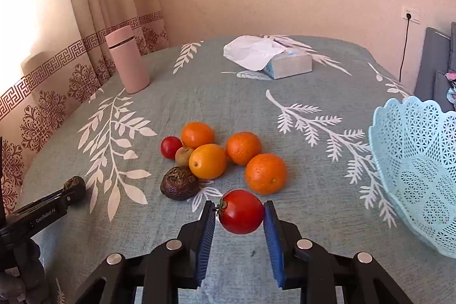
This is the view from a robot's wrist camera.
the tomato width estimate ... 0.03 m
